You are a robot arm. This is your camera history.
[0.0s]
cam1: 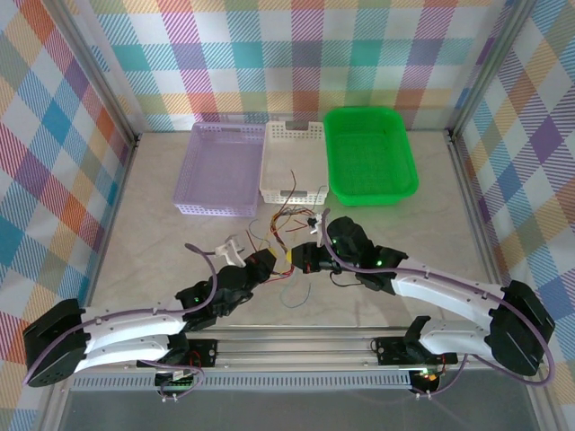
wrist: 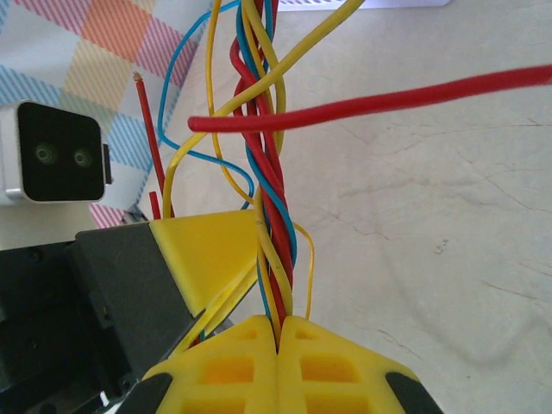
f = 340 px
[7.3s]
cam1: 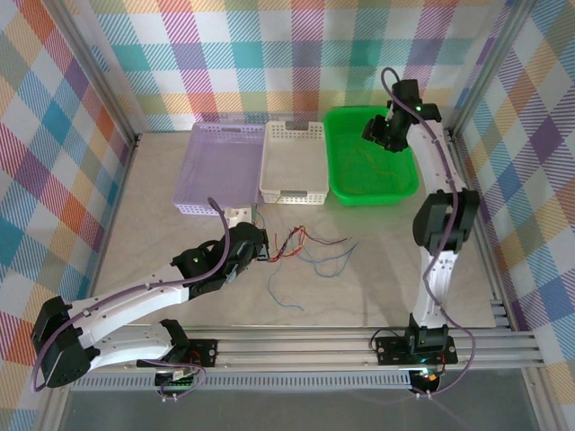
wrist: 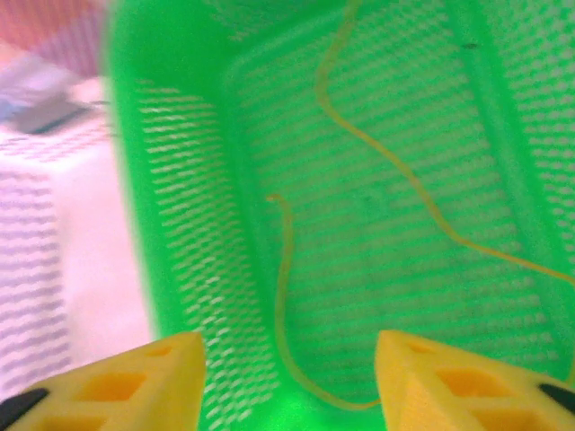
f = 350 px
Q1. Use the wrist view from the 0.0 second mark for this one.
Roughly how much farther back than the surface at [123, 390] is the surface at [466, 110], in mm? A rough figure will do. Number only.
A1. 107

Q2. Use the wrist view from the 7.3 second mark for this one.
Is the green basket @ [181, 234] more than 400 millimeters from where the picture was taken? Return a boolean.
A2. false

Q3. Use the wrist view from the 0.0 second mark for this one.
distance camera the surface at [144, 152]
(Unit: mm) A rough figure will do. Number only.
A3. 646

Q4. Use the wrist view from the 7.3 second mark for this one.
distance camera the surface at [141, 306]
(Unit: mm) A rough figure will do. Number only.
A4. 343

